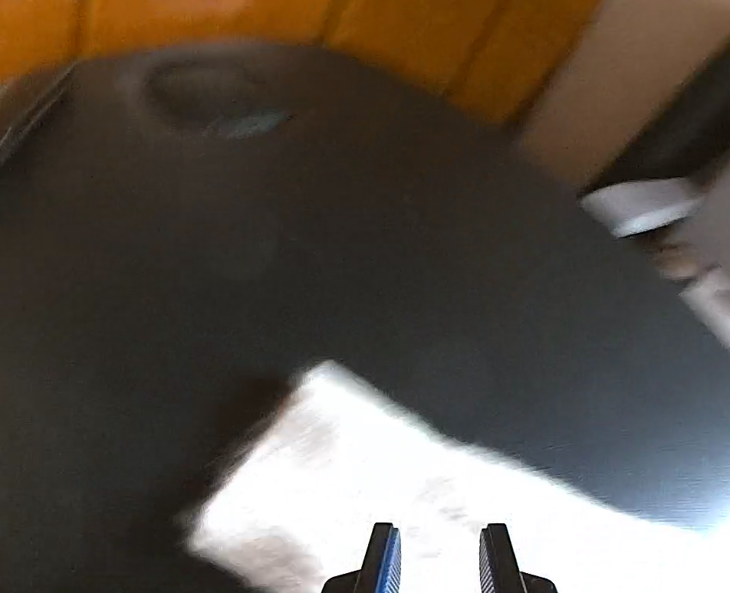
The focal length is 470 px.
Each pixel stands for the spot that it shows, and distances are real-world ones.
(1) Distance of the spot at (335, 285) relative to the spot at (59, 561)?
Solution: Roughly 15.4 cm.
(2) How far back from the lens is the spot at (59, 561)?
Solution: Roughly 10.4 cm.
(3) what is distance of the spot at (429, 347) to the camera
Solution: Roughly 19.6 cm.
(4) What's the distance from my viewpoint to the spot at (335, 285)?
Solution: Roughly 20.9 cm.
(5) What's the depth to the spot at (415, 332)?
Solution: Roughly 20.0 cm.
(6) What's the length of the vector from the spot at (613, 345) to the spot at (591, 337)?
Solution: Roughly 1.5 cm.
